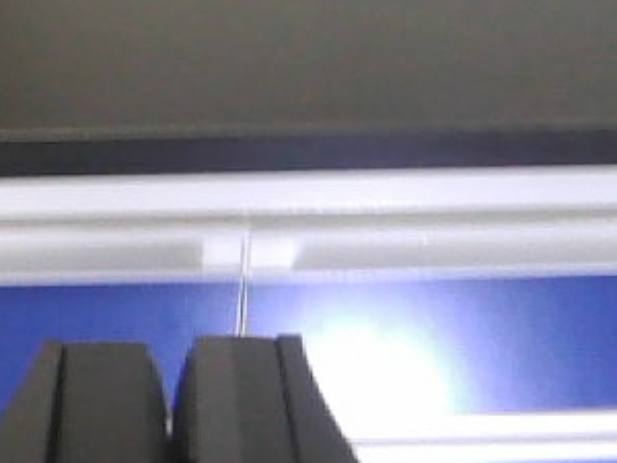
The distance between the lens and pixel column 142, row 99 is 43.2 centimetres.
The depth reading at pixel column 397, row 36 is 49.9 centimetres.
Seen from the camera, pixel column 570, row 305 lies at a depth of 53.2 centimetres.
